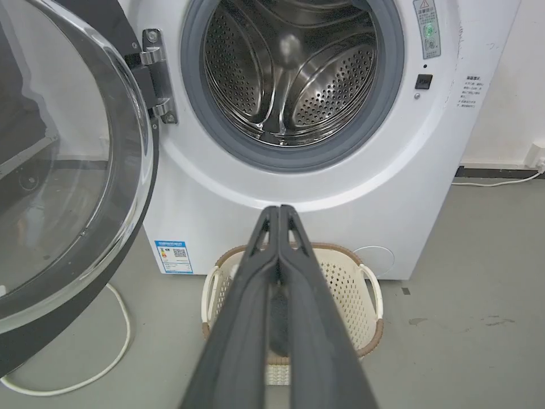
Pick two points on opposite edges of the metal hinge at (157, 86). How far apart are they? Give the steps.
Actual span: about 13.8 cm
Edges: (148, 29), (164, 122)
Apparent span = sqrt((164 - 148)^2 + (122 - 29)^2) = 94 px
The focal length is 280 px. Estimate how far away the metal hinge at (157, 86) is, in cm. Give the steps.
Depth = focal length * actual span / apparent span = 280 * 13.8 / 94 = 41.1 cm
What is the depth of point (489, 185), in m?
1.06
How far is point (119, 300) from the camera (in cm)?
63.9
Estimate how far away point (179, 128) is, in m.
0.47
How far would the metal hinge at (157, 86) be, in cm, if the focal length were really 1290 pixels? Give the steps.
Depth = focal length * actual span / apparent span = 1290 * 13.8 / 94 = 189.4 cm
